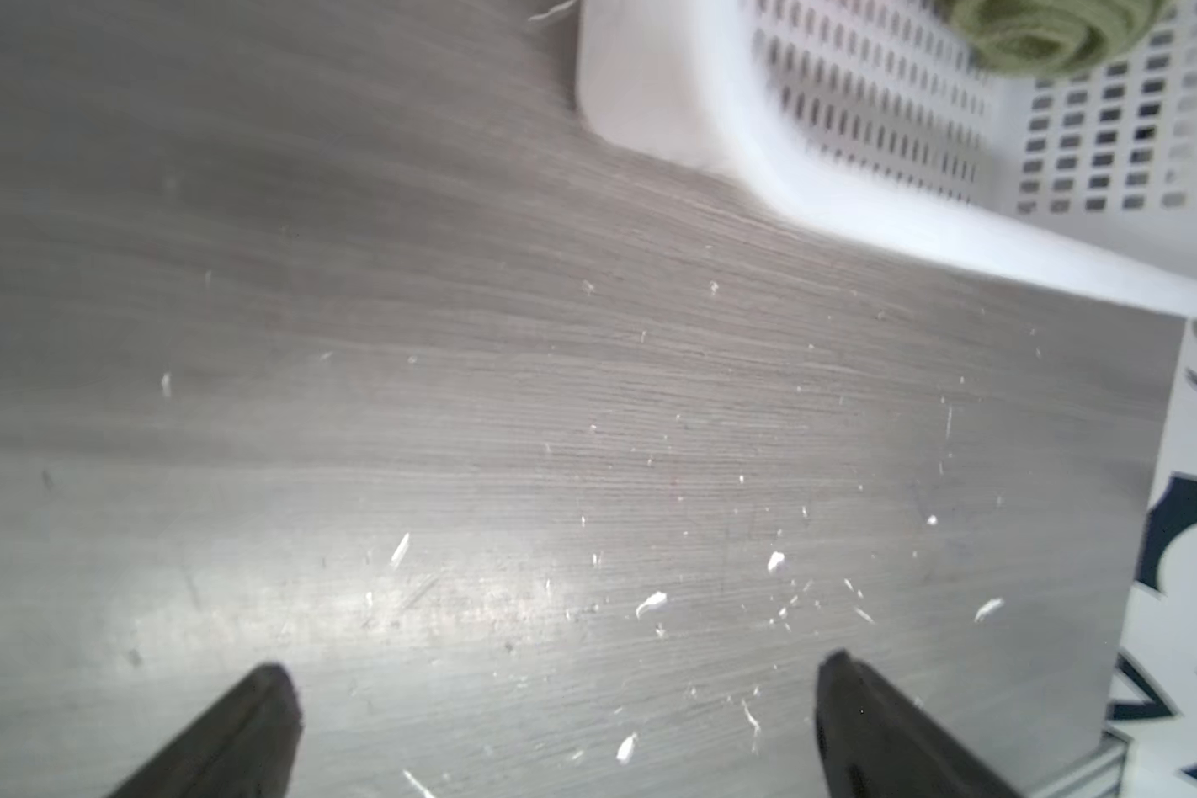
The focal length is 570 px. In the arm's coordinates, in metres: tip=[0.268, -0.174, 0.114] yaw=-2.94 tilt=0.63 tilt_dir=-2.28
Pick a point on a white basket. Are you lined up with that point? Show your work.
White basket: at (829, 120)
Going straight down, the gripper lands at: (390, 521)
Error right in the image ~ 0.201 m
Error up in the image ~ 0.145 m
Image right, in the arm's axes = (cos(yaw), sin(yaw)) = (cos(-2.94), sin(-2.94)) = (-0.980, -0.200)
Image up, in the arm's axes = (-sin(yaw), cos(yaw)) = (0.200, -0.980)
Move = error right * image right + error up * image up = 0.201 * (-0.980, -0.200) + 0.145 * (0.200, -0.980) = (-0.168, -0.182) m
Goal = tip + move = (0.268, -0.174) + (-0.168, -0.182) = (0.100, -0.356) m
Distance to move = sqrt((-0.168)**2 + (-0.182)**2) = 0.248 m
Lined up (within 0.02 m)? 0.248 >= 0.02, so no
